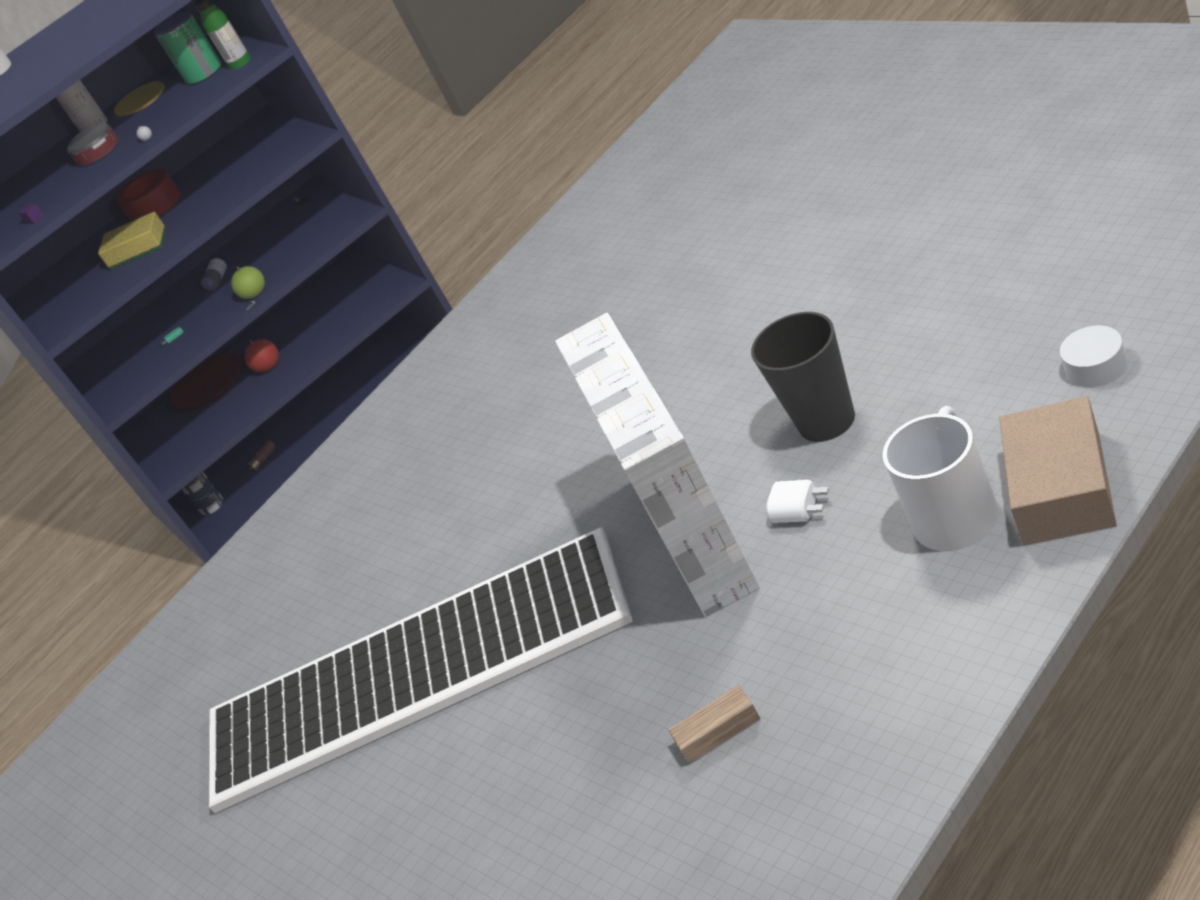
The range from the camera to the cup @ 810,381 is one hundred forty-nine centimetres.
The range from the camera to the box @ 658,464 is one hundred thirty-four centimetres.
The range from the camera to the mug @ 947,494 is one hundred thirty-four centimetres.
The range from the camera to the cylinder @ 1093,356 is one hundred forty-five centimetres.
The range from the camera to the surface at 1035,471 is one hundred thirty-five centimetres.
